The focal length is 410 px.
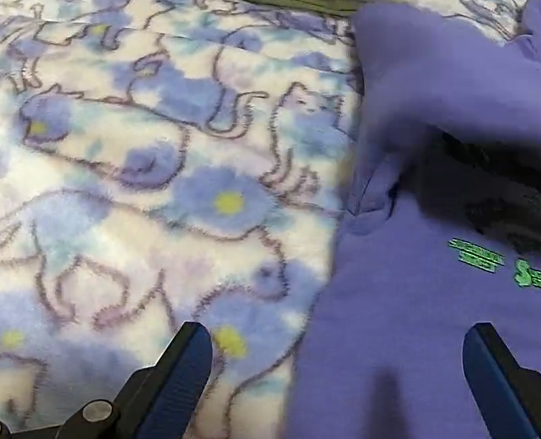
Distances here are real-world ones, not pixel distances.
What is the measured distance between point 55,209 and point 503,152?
0.274m

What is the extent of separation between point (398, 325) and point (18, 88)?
0.267m

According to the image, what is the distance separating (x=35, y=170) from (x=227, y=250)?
116mm

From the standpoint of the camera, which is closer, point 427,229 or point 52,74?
point 427,229

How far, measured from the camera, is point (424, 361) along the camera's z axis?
159 millimetres

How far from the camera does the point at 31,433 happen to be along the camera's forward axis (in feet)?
0.236

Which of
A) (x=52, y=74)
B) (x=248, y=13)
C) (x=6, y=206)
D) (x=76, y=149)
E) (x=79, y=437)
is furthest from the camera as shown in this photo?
(x=248, y=13)

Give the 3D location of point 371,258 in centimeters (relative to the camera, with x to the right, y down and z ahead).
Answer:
(4.5, 1.8, 18.0)

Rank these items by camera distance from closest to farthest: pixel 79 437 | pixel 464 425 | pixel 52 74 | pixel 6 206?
pixel 79 437, pixel 464 425, pixel 6 206, pixel 52 74

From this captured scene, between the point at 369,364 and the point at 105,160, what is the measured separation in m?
0.163

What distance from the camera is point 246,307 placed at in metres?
0.178

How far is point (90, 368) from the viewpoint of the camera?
0.148 metres

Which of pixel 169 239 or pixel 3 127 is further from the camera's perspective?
pixel 3 127

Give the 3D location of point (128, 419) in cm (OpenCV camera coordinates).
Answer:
(-3.0, 4.0, 7.4)

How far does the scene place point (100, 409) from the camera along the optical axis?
7.5 centimetres

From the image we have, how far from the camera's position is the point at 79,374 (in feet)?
0.475

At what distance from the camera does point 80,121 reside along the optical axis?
218 millimetres

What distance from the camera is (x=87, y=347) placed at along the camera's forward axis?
6.01 inches

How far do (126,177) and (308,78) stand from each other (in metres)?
0.142

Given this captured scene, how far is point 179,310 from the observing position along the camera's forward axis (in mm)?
171

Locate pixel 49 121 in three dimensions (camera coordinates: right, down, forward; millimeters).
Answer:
(-133, -57, 216)

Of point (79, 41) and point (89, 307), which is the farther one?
point (79, 41)

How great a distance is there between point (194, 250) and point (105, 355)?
0.063 m
